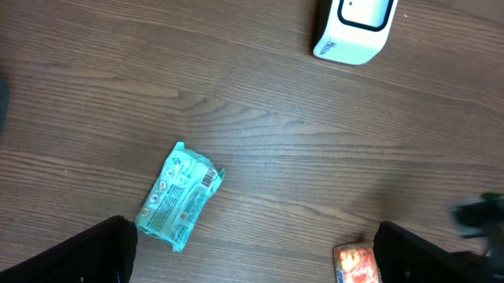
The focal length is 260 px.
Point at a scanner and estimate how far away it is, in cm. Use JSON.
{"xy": [354, 27], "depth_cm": 33.3}
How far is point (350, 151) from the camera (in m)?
0.395
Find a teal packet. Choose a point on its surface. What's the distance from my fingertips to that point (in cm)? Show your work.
Where the fingertips would meet: pixel (250, 232), depth ≈ 9.5 cm
Teal packet: pixel (177, 197), depth ≈ 32.7 cm
Forward = object depth - fingertip depth = 32.7 - 9.5 = 23.2 cm
Right of the fingertips ≈ -9.5 cm
Down from the fingertips ≈ 3.7 cm
Straight-line distance = √(forward² + right² + down²) = √(23.2² + (-9.5)² + 3.7²) = 25.3 cm
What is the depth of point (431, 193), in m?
0.416
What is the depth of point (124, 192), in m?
0.338
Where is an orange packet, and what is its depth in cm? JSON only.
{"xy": [358, 263], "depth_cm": 36.6}
